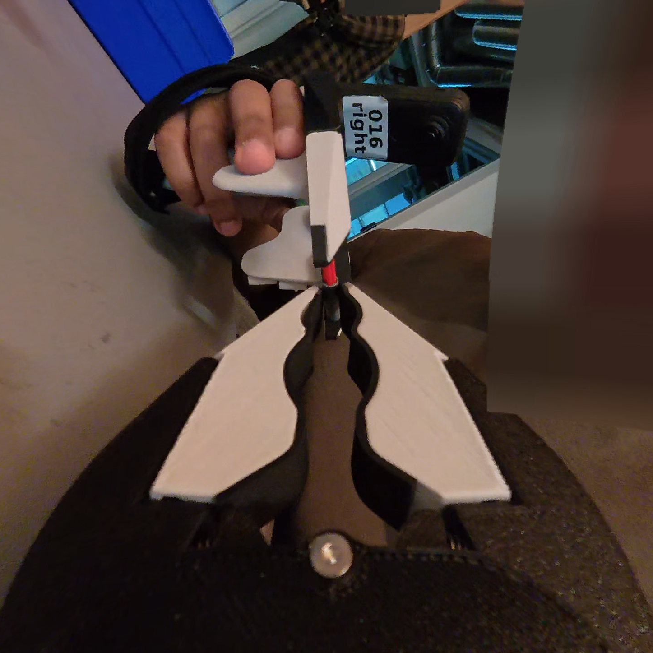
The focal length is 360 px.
Between the spot at (419,184) and the spot at (80,226), the one that lies farther from the camera is the spot at (419,184).
Seen from the camera, of the spot at (39,417) and the spot at (341,423) the further one is the spot at (341,423).
The camera is separated from the spot at (345,287) by 131 mm.
Looking at the spot at (579,474) and the spot at (470,50), the camera sits closer to the spot at (579,474).
